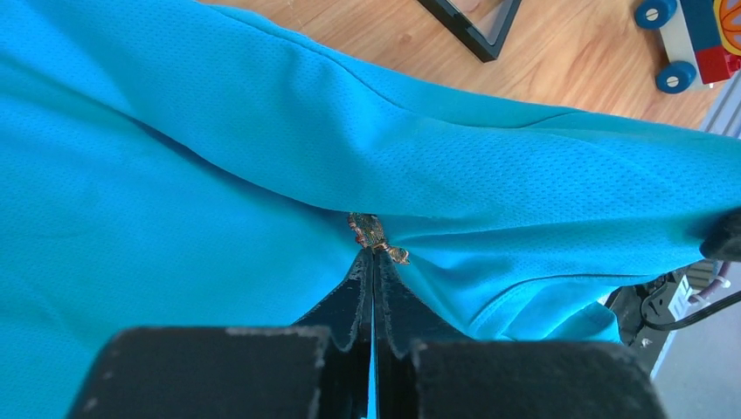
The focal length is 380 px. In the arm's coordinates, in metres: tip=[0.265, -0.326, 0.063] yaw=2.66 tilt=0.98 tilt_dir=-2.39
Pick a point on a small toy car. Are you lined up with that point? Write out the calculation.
Small toy car: at (698, 24)
Going straight down, the gripper lands at: (328, 247)
Offset right in the picture ≈ 0.311 m
Offset up in the picture ≈ 0.183 m
Picture right, in the arm's axes = (cos(yaw), sin(yaw)) = (cos(2.66), sin(2.66)) = (-0.886, 0.463)
Picture up, in the arm's axes = (-sin(yaw), cos(yaw)) = (-0.463, -0.886)
Move = offset right × picture right + offset up × picture up = 0.311 × (-0.886, 0.463) + 0.183 × (-0.463, -0.886) = (-0.360, -0.018) m
Target = tip + move = (0.265, -0.326) + (-0.360, -0.018) = (-0.095, -0.344) m
Length of the move = √((-0.360)² + (-0.018)²) = 0.360 m
Lined up (within 0.02 m)? 0.360 ≥ 0.02, so no
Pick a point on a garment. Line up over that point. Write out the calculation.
Garment: at (204, 135)
Going straight down, the gripper lands at: (328, 247)
Offset right in the picture ≈ -0.061 m
Offset up in the picture ≈ 0.046 m
Picture right, in the arm's axes = (cos(yaw), sin(yaw)) = (cos(2.66), sin(2.66)) = (-0.886, 0.463)
Picture up, in the arm's axes = (-sin(yaw), cos(yaw)) = (-0.463, -0.886)
Move = offset right × picture right + offset up × picture up = -0.061 × (-0.886, 0.463) + 0.046 × (-0.463, -0.886) = (0.033, -0.069) m
Target = tip + move = (0.265, -0.326) + (0.033, -0.069) = (0.298, -0.395) m
Length of the move = √(0.033² + (-0.069)²) = 0.076 m
Lined up before the move (within 0.02 m)? 0.076 ≥ 0.02, so no
